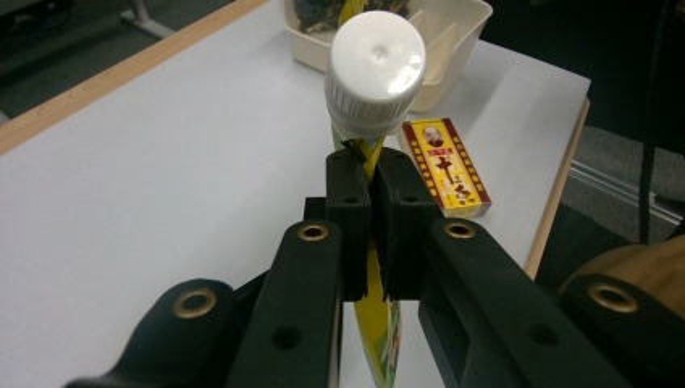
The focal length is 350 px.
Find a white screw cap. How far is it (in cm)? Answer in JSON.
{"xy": [377, 63], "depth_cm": 9.0}
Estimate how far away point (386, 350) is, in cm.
12.0
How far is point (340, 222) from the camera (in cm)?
8.5
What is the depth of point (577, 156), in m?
1.337
